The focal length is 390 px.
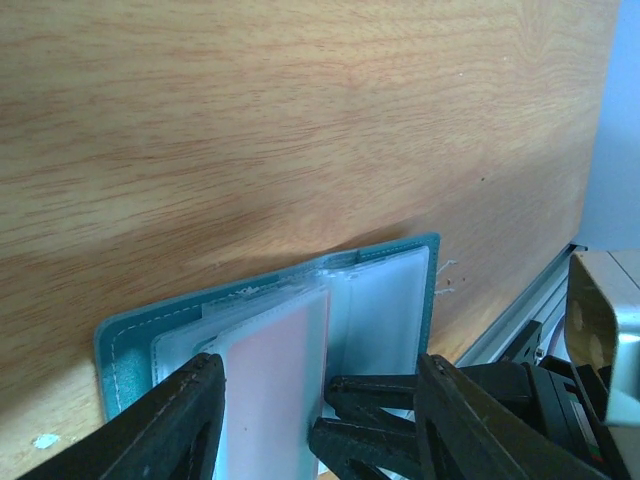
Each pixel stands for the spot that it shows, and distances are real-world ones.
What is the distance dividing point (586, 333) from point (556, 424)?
0.035 m

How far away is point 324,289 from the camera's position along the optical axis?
0.141 meters

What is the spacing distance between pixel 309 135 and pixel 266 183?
25 millimetres

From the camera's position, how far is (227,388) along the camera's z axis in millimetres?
107

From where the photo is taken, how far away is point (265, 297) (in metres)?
0.127

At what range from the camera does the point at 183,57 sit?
10.1cm

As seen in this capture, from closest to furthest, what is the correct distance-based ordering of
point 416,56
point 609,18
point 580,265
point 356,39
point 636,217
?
1. point 580,265
2. point 356,39
3. point 416,56
4. point 609,18
5. point 636,217

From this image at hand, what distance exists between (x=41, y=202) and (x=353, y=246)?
0.374 feet

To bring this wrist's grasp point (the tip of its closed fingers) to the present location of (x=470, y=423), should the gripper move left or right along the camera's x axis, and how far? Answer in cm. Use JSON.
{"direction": "right", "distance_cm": 2.5}

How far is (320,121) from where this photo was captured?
0.460 feet

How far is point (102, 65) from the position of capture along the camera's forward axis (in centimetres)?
8.9

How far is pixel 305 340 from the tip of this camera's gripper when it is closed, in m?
0.040

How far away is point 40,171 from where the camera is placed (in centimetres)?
8.4

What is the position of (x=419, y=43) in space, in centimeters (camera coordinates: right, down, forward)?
(4.5, -8.6, 17.2)

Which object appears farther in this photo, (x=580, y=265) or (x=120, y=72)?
(x=580, y=265)

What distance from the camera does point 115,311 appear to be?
0.335 feet

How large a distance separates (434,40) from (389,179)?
0.225 ft

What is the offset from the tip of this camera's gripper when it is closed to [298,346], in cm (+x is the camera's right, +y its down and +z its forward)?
(-0.7, 0.3, 3.7)

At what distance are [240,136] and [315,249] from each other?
0.054 metres

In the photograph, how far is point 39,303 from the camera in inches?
3.52

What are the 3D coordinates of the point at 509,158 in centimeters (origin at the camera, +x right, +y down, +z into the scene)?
(13.7, -5.6, 27.7)

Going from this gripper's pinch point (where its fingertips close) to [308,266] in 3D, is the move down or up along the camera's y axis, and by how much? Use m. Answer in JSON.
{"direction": "up", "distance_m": 0.023}

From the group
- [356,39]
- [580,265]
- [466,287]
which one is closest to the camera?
[580,265]

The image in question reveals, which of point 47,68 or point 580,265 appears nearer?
point 47,68

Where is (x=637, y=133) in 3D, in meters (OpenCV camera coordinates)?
(0.375, -0.121, 0.454)

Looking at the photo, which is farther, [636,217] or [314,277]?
[636,217]

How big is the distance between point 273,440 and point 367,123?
12.2 centimetres
